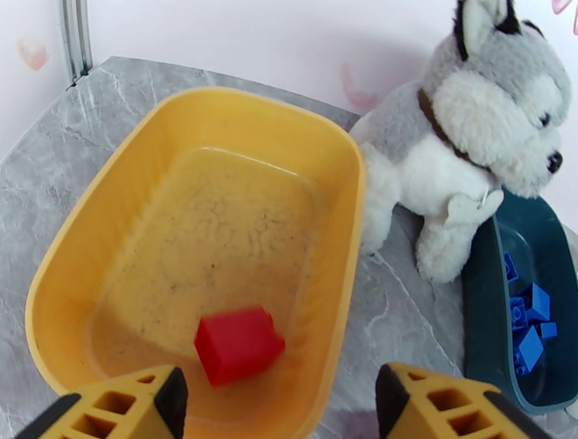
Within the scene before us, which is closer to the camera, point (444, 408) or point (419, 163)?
point (444, 408)

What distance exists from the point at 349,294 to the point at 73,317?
16.8 cm

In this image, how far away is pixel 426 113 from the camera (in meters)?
0.18

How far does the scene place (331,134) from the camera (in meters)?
0.24

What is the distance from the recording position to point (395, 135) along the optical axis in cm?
19.9

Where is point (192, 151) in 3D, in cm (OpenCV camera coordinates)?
(-8.6, -6.1, 26.8)

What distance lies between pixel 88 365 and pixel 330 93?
0.37 meters

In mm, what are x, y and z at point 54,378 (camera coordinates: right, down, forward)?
(-111, 75, 99)

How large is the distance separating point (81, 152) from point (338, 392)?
0.31 m

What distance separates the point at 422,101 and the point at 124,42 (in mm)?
394

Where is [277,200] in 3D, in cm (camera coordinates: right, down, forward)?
(-1.0, -1.6, 26.3)

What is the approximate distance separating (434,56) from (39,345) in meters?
0.28

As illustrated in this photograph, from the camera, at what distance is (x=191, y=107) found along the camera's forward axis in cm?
23.7

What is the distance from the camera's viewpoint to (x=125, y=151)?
18.5 cm

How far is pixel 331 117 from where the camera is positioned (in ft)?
1.17

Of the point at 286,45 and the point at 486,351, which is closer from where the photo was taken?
the point at 486,351

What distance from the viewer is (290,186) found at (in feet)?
0.90

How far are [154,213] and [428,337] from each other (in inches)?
9.54

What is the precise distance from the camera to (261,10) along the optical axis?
0.953 ft

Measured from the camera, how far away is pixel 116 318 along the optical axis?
0.18 m

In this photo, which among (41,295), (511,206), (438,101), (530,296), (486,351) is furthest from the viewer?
(511,206)

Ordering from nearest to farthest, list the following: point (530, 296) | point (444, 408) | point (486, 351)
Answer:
point (444, 408), point (486, 351), point (530, 296)

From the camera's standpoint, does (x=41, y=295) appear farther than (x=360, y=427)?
No
